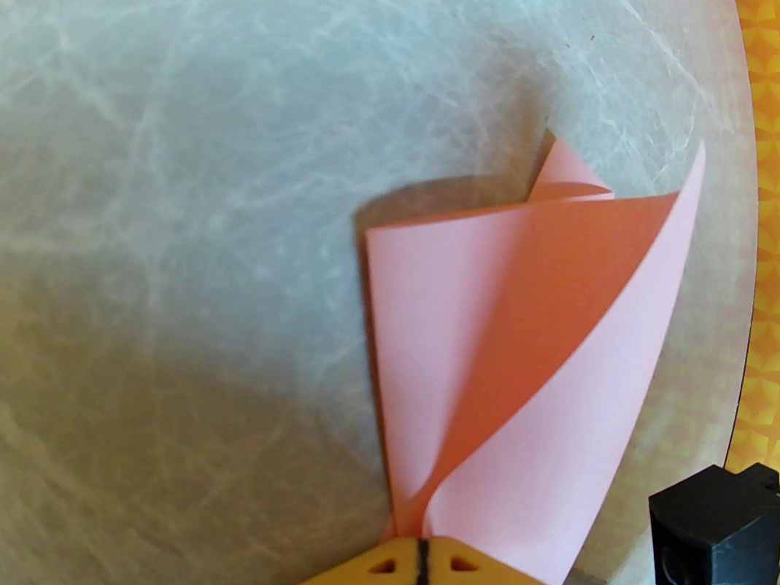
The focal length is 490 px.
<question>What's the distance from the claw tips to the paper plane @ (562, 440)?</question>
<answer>4.2 centimetres</answer>
